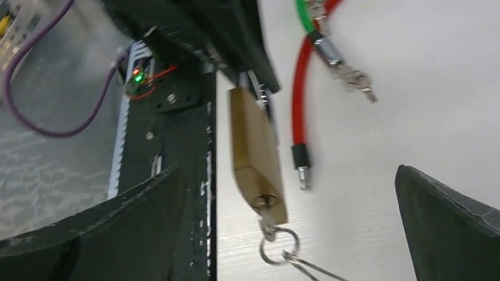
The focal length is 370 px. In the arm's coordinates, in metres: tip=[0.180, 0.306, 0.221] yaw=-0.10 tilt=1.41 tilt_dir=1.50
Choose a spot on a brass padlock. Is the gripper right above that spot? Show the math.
Brass padlock: at (254, 148)
Where the gripper would land: (343, 265)
Offset right in the picture ~ -0.021 m
Offset up in the picture ~ 0.021 m
Picture right, in the arm's axes = (cos(yaw), sin(yaw)) = (cos(-0.10), sin(-0.10)) = (0.995, -0.100)
Picture up, in the arm's axes = (-sin(yaw), cos(yaw)) = (0.100, 0.995)
Move = offset right * picture right + offset up * picture up = -0.021 * (0.995, -0.100) + 0.021 * (0.100, 0.995) = (-0.019, 0.023) m
Goal = tip + move = (0.180, 0.306) + (-0.019, 0.023) = (0.161, 0.329) m
Distance to move = sqrt((-0.019)**2 + 0.023**2) = 0.030 m
Lined up (within 0.02 m)? 0.030 >= 0.02, so no
